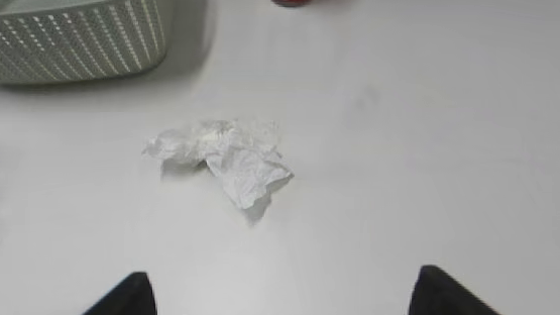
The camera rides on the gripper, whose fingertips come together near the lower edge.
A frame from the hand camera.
Relative to the end effector, the shorter crumpled white wad at <224, 161> falls on the left.
The depth at the shorter crumpled white wad at <224, 161> is 0.373 metres.
